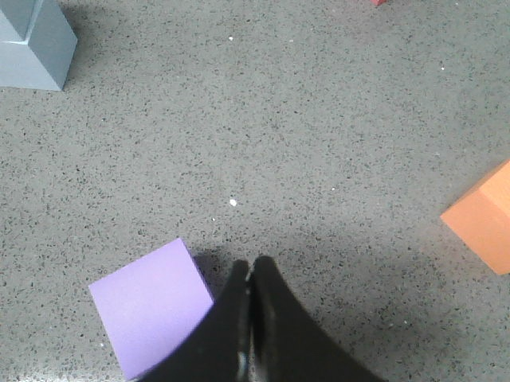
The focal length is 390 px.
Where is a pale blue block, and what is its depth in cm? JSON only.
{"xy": [17, 21], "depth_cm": 29.3}
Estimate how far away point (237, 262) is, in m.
0.112
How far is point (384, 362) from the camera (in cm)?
27.7
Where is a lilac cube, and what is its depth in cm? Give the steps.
Pixel: (153, 302)
Edge pixels: (107, 333), (203, 283)
Span in pixels = sqrt((203 - 107)^2 + (333 - 283)^2) = 108 px
Physical span: about 6.0 cm
Depth = focal length * physical span / span in pixels = 390 * 6.0 / 108 = 21.7 cm
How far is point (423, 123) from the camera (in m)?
0.350
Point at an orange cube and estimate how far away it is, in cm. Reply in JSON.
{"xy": [479, 216], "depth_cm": 27.8}
